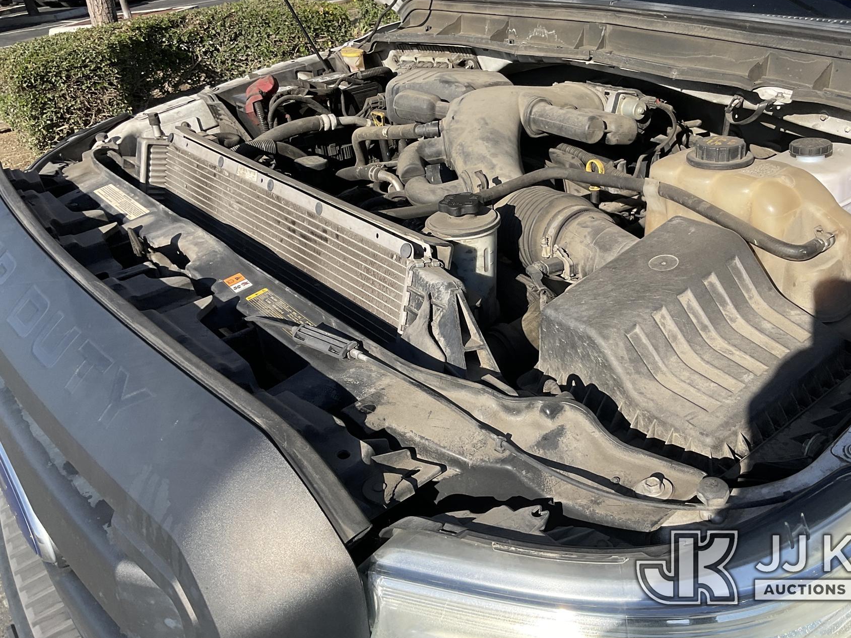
[INFO] camera range to the coolant reservoir cap near (719, 152): 127 centimetres
[INFO] real length of the coolant reservoir cap near (719, 152): 8 centimetres
